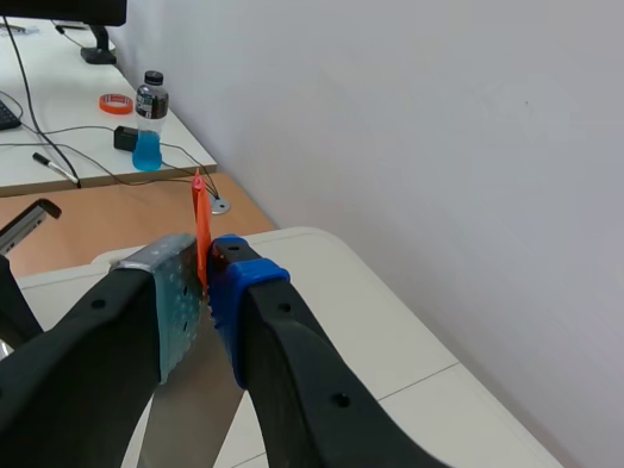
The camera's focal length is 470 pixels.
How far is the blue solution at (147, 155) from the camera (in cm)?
106.1
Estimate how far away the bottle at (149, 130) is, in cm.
104.0
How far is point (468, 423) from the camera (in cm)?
47.1
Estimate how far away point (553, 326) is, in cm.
56.6
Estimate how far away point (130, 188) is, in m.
1.014
